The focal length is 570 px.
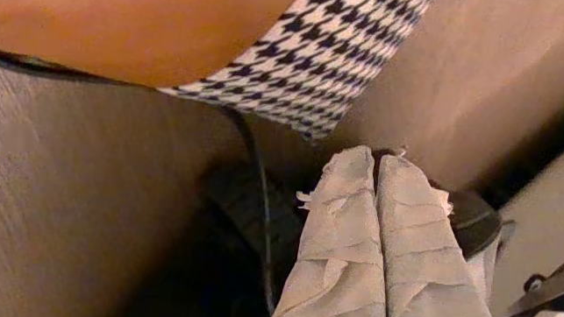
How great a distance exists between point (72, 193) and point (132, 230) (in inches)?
4.16

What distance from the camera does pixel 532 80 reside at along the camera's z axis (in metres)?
1.125

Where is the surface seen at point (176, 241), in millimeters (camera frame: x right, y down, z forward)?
(-126, 101, 690)

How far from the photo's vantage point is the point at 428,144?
997 millimetres

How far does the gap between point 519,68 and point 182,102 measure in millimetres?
719

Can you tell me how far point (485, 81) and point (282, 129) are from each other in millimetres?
449

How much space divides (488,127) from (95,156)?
2.763ft

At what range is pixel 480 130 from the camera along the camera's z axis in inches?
43.96

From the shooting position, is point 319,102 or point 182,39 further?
point 319,102

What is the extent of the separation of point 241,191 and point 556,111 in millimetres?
1100

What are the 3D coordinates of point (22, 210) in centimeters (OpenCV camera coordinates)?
(-22.6, 4.6, 50.7)

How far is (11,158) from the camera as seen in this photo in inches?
18.47

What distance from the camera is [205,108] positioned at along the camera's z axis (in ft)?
1.943

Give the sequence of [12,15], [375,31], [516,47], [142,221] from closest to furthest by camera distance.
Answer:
[12,15]
[375,31]
[142,221]
[516,47]

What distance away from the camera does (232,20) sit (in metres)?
0.355

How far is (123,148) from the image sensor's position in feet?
1.793

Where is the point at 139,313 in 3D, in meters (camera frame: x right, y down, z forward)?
(-0.163, 0.178, 0.652)

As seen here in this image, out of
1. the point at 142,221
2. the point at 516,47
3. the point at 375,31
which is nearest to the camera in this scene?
the point at 375,31

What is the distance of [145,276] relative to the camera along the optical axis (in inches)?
27.23

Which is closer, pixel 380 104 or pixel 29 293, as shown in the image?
pixel 29 293

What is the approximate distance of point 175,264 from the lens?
699 millimetres

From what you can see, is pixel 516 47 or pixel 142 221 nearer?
pixel 142 221

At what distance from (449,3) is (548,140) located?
983 mm
